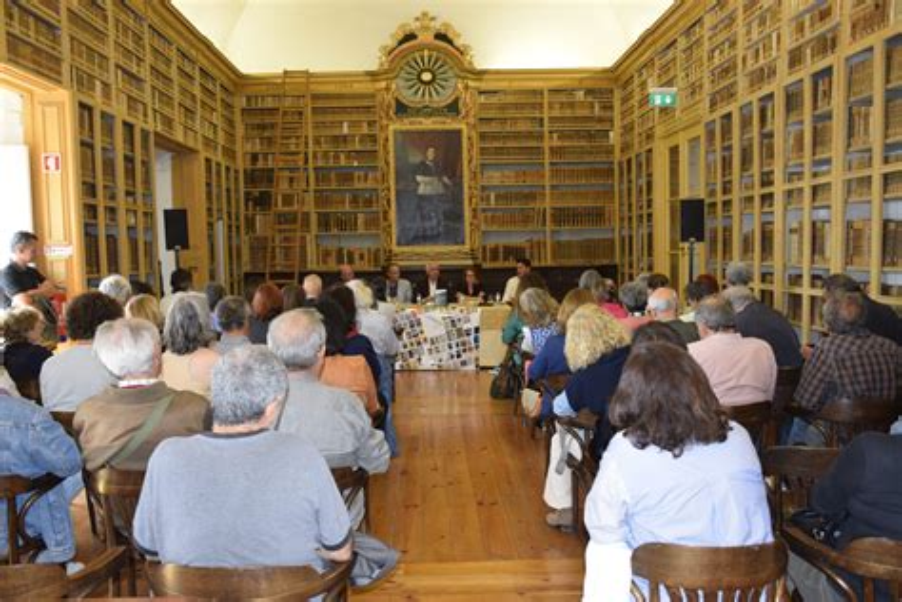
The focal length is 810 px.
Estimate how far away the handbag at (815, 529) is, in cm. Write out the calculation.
Opposite edges: (791, 514), (841, 536)
Actual size ≈ 16.3 cm
Size in the image = sqrt((841 - 791)^2 + (536 - 514)^2) = 55 px
Depth = focal length * actual size / size in the image = 810 * 16.3 / 55 = 240.1 cm
